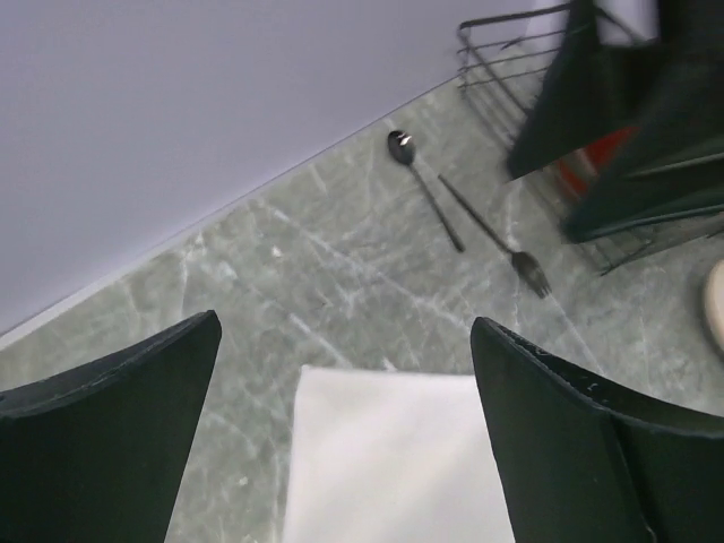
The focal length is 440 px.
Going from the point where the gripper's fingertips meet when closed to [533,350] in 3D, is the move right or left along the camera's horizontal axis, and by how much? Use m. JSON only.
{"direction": "right", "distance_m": 0.050}

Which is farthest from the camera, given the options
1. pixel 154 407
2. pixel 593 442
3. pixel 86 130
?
pixel 86 130

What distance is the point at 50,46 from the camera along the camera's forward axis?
0.321 metres

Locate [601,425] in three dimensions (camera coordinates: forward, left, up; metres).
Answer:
(0.069, -0.038, -0.024)

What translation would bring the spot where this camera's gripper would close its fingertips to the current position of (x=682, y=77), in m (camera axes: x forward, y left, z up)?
(0.013, -0.125, 0.091)

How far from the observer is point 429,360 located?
1.543 ft

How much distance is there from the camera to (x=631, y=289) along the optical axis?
52.9 centimetres

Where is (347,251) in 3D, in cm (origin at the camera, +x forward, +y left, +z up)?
(53.9, 1.5, 2.8)

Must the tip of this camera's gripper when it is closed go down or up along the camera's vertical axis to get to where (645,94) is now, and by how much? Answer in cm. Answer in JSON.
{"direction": "up", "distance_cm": 11.5}

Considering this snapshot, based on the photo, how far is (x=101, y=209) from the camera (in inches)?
17.47

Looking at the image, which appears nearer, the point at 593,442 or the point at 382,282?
the point at 593,442

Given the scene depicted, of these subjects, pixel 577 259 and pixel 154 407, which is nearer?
pixel 154 407

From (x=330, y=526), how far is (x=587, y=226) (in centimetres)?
33.3

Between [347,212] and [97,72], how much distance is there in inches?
11.97

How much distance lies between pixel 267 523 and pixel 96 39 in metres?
0.420

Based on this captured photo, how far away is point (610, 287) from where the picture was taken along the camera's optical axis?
529mm

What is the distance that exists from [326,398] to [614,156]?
13.55 inches

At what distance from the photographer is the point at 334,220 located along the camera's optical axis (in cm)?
56.4

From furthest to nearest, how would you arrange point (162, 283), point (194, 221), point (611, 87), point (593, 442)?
1. point (194, 221)
2. point (162, 283)
3. point (611, 87)
4. point (593, 442)

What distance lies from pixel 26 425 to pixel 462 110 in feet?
2.341

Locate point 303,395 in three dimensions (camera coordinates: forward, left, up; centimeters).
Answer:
(44.4, 5.7, -12.1)

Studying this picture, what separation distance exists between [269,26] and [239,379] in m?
0.354

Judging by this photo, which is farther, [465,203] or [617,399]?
[465,203]

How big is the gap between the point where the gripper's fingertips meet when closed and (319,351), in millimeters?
329

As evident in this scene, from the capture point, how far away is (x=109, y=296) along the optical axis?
1.611ft

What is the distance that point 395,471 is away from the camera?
0.411m

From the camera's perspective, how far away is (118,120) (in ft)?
1.291
